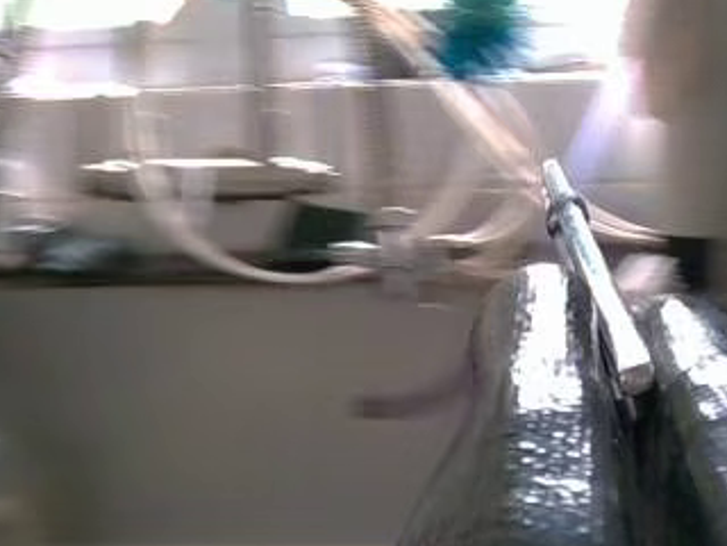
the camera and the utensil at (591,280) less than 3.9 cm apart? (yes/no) No.
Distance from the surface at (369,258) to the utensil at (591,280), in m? Somewhere around 0.439 m.
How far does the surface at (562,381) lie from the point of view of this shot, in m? Roughly 0.070 m from the viewpoint.
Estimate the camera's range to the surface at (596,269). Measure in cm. It's about 9.8 cm away.
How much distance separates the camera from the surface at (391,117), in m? Estimated at 0.666 m.
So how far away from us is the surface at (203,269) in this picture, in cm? The depth is 67.8 cm.
